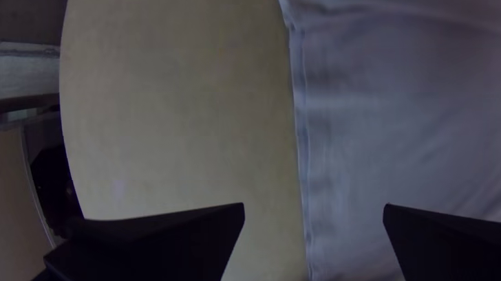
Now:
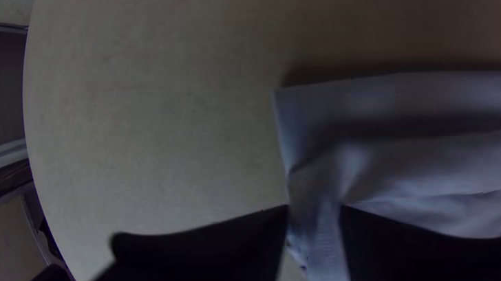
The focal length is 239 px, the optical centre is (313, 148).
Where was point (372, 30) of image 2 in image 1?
out of view
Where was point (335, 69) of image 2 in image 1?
out of view
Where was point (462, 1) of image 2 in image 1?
out of view
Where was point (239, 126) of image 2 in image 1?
out of view
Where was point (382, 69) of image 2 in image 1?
out of view
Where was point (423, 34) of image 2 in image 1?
out of view
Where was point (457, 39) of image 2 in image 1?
out of view
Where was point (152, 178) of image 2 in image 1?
out of view
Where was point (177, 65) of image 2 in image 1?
out of view
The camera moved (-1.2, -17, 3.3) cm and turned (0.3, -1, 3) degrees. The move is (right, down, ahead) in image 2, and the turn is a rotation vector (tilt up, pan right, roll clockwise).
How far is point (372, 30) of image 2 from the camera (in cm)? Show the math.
Same point in image 1: out of view, so can't triangulate
Depth by eye ≈ 12.4 cm
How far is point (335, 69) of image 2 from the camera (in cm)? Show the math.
Same point in image 1: out of view, so can't triangulate
Depth by eye ≈ 12.6 cm
